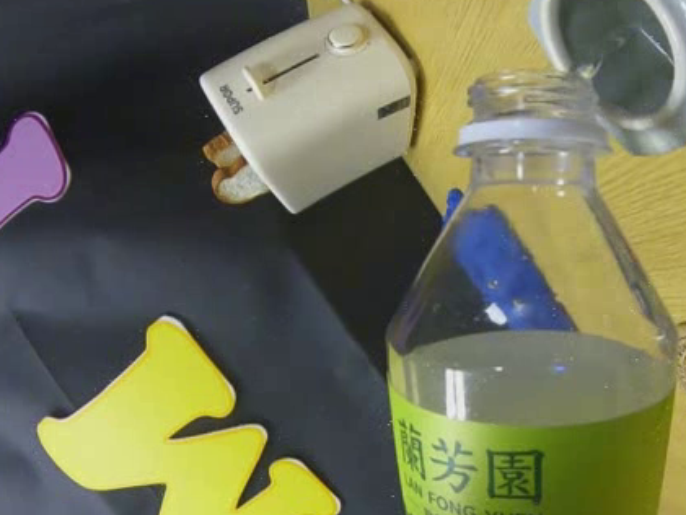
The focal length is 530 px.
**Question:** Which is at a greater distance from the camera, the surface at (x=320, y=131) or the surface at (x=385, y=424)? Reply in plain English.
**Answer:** The surface at (x=385, y=424) is the farther one.

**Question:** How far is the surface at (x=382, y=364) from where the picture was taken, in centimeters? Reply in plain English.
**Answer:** Maybe 57.9 cm.

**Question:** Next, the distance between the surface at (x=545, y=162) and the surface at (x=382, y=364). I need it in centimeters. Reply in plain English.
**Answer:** Straight line: 51.2 cm.

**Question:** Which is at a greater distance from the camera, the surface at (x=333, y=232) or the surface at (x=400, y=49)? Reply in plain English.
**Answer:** It would be the surface at (x=333, y=232).

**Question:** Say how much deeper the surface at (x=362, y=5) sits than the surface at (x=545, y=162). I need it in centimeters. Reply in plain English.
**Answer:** Estimated 33.5 cm.

